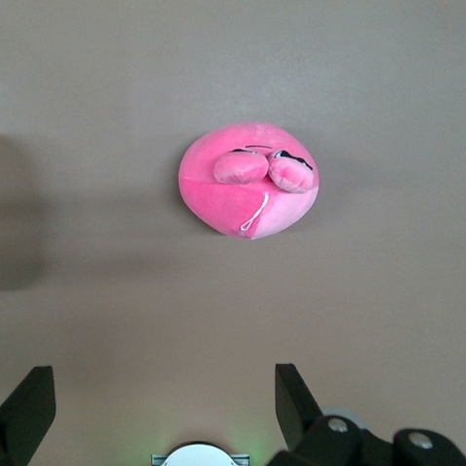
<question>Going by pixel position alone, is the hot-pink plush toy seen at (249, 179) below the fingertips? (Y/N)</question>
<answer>N.</answer>
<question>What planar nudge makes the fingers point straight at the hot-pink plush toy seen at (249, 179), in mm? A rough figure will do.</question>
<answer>right: 76, up: 91</answer>
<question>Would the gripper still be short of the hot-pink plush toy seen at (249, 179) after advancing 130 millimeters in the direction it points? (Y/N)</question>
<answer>Y.</answer>
